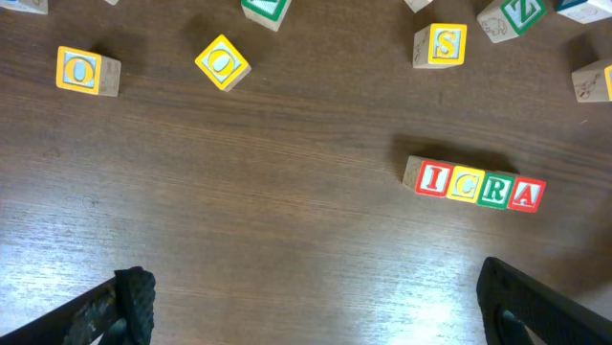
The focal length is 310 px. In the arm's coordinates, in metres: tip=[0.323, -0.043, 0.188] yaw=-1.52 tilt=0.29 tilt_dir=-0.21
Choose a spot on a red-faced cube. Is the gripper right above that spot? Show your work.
Red-faced cube: pixel (436, 172)
Spot straight below the gripper: (288, 172)
Error right in the picture ≈ 0.129 m
Error up in the picture ≈ 0.004 m
Picture right, in the arm's axes = (cos(yaw), sin(yaw)) = (cos(-1.52), sin(-1.52)) = (0.051, -0.999)
Picture up, in the arm's axes = (-sin(yaw), cos(yaw)) = (0.999, 0.051)
Move = error right × picture right + error up × picture up = 0.129 × (0.051, -0.999) + 0.004 × (0.999, 0.051) = (0.011, -0.129) m
Goal = tip + move = (0.323, -0.043) + (0.011, -0.129) = (0.334, -0.172) m
Length of the move = √(0.011² + (-0.129)²) = 0.129 m
Lined up (within 0.02 m)? 0.129 ≥ 0.02, so no
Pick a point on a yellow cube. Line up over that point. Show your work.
Yellow cube: pixel (441, 38)
Spot straight below the gripper: (288, 172)
Error right in the picture ≈ 0.124 m
Error up in the picture ≈ 0.115 m
Picture right, in the arm's axes = (cos(yaw), sin(yaw)) = (cos(-1.52), sin(-1.52)) = (0.051, -0.999)
Picture up, in the arm's axes = (-sin(yaw), cos(yaw)) = (0.999, 0.051)
Move = error right × picture right + error up × picture up = 0.124 × (0.051, -0.999) + 0.115 × (0.999, 0.051) = (0.121, -0.118) m
Goal = tip + move = (0.323, -0.043) + (0.121, -0.118) = (0.444, -0.161) m
Length of the move = √(0.121² + (-0.118)²) = 0.169 m
Lined up already (within 0.02 m)? 0.169 ≥ 0.02, so no
